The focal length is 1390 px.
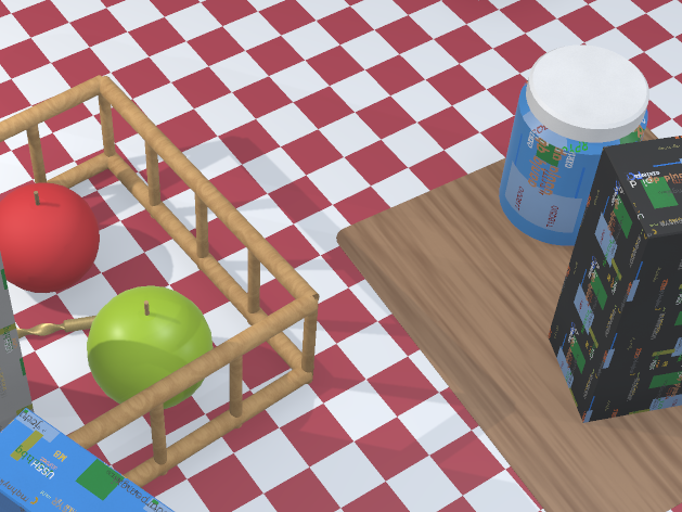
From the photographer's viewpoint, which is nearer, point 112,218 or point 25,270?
point 25,270

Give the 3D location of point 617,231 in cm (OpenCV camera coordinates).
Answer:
(14.0, -1.2, 70.7)

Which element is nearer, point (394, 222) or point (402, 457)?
point (402, 457)

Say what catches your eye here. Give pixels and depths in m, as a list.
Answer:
- jar (568, 137): 0.807 m
- box (678, 269): 0.698 m

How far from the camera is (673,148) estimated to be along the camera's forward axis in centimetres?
70.9

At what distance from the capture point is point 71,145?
914 mm

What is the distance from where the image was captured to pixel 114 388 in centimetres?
75.2

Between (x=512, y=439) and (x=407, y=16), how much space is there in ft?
1.181

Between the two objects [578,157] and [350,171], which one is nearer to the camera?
[578,157]

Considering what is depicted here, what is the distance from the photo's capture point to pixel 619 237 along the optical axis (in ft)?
2.314

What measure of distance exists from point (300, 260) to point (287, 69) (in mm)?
171

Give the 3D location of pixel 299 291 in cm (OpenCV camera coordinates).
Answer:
(-2.2, 1.9, 74.9)

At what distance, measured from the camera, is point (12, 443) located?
580mm

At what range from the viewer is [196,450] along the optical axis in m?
0.765

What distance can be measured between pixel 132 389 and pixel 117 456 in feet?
0.147

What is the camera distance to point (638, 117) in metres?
0.807

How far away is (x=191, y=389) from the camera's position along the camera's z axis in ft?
2.507

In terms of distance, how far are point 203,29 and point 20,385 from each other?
0.381 meters
